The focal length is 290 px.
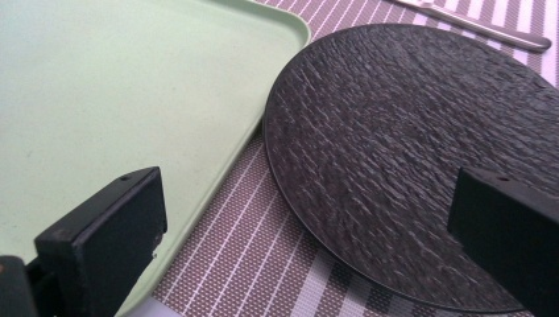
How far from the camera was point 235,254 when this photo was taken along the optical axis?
164 millimetres

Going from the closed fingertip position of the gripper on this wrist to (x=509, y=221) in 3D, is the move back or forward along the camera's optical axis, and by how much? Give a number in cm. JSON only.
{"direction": "back", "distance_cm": 4.2}

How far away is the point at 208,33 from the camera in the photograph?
260 mm

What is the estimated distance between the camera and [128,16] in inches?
10.68

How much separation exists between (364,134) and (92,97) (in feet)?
0.678

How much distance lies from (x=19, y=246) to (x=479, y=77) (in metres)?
0.324

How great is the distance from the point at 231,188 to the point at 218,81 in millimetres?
96

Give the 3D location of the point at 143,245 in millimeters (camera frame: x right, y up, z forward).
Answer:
(-37, -23, 77)

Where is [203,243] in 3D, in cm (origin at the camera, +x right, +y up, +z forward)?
(-4.4, -5.0, 16.6)

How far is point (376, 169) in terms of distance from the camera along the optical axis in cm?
17.6

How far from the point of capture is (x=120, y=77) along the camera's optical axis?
0.763 feet

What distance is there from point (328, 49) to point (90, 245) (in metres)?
0.207

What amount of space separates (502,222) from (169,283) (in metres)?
0.152

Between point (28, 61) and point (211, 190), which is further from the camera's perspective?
point (28, 61)

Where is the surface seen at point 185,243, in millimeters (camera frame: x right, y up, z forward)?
(-54, -49, 165)

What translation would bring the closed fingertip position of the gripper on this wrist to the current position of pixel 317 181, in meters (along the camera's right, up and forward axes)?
(0.013, -0.007, 0.053)

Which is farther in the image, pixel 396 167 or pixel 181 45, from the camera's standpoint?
pixel 181 45

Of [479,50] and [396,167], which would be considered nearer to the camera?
[396,167]

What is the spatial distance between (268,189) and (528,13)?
1.027 feet

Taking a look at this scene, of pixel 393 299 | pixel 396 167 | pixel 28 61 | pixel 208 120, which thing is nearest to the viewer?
pixel 393 299

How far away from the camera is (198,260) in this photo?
16.1 centimetres

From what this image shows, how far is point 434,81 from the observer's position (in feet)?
0.698

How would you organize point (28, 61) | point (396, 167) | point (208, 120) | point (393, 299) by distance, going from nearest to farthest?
point (393, 299)
point (396, 167)
point (208, 120)
point (28, 61)

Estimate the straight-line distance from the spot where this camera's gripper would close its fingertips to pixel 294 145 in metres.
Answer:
0.067

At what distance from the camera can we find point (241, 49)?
0.250 meters

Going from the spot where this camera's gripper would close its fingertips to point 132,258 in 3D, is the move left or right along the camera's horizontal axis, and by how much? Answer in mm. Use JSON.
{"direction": "left", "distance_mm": 46}

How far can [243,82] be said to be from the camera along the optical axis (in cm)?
23.1
